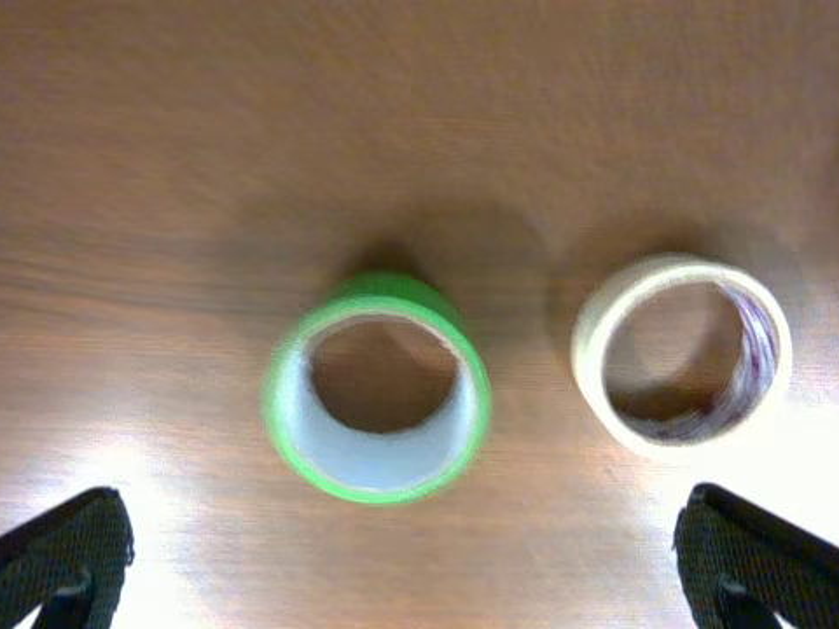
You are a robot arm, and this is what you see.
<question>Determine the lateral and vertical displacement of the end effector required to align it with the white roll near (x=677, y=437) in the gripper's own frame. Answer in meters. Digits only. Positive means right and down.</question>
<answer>(0.125, 0.096)</answer>
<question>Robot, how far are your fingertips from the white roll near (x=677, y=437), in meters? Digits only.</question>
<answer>0.213</answer>
